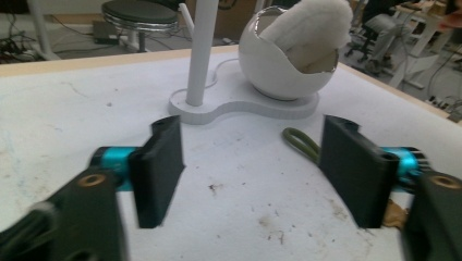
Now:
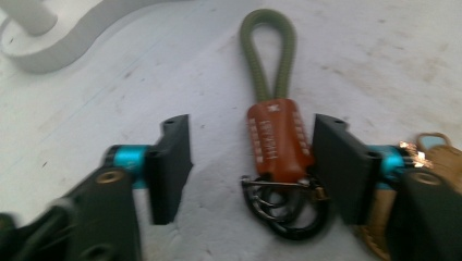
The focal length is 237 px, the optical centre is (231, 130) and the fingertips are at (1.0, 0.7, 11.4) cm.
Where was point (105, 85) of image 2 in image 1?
[226, 140]
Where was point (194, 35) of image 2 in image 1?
[272, 132]
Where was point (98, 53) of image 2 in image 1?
[219, 124]
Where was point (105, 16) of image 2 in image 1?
[225, 109]
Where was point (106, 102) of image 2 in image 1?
[228, 148]
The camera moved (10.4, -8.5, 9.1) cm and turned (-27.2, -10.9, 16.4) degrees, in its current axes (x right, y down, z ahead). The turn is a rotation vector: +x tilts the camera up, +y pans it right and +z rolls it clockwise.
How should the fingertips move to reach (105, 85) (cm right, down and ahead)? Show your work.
In image 1: (226, 140)
Lens distortion: small
Corrected for the turn = (226, 140) rotated by (27.2, 10.9, -16.4) degrees = (259, 15)
Parallax in x = 259 - 105 = 154 px
Pixels from centre = 259 - 231 = 28 px
Depth = (focal length * move right - pixels from centre * move ahead) / parallax = (237 * 10.4 - 28 * 9.1) / 154 = (2464.8 - 254.8) / 154 = 2210 / 154 = 14.4 cm
Right of the camera = (x - centre x) * depth / focal length = (105 - 231) * 14.4 / 237 = -7.7 cm
Down from the camera = (y - centre y) * depth / focal length = (85 - 130) * 14.4 / 237 = -2.7 cm
From the fingertips = (right, down, depth) - fingertips = (-7.7, -2.7, 14.4) - (1.0, 0.7, 11.4) = (-8.7, -3.4, 3.0) cm
Is that point where the fingertips would close? no
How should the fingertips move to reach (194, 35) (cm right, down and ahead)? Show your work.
In image 1: (272, 132)
Lens distortion: small
Corrected for the turn = (272, 132) rotated by (27.2, 10.9, -16.4) degrees = (310, -14)
Parallax in x = 310 - 194 = 116 px
Pixels from centre = 310 - 231 = 79 px
Depth = (focal length * move right - pixels from centre * move ahead) / parallax = (237 * 10.4 - 79 * 9.1) / 116 = (2464.8 - 718.9) / 116 = 1745.9 / 116 = 15.1 cm
Right of the camera = (x - centre x) * depth / focal length = (194 - 231) * 15.1 / 237 = -2.4 cm
Down from the camera = (y - centre y) * depth / focal length = (35 - 130) * 15.1 / 237 = -6.1 cm
From the fingertips = (right, down, depth) - fingertips = (-2.4, -6.1, 15.1) - (1.0, 0.7, 11.4) = (-3.4, -6.8, 3.7) cm
Is that point where the fingertips would close? no
